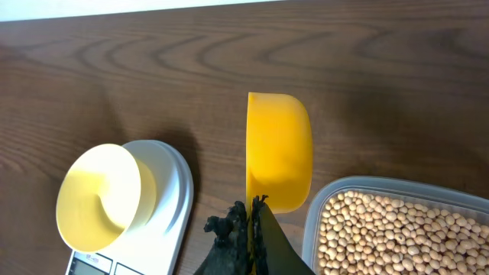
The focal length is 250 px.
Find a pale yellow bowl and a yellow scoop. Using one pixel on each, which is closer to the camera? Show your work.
Pale yellow bowl: pixel (108, 194), depth ≈ 32.1 cm
Yellow scoop: pixel (279, 136), depth ≈ 11.3 cm
Comparison: 11.3 < 32.1
Answer: yellow scoop
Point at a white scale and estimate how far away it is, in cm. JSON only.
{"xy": [143, 255], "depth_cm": 30.1}
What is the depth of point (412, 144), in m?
0.273
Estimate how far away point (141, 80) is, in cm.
42.7
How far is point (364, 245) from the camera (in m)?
0.214
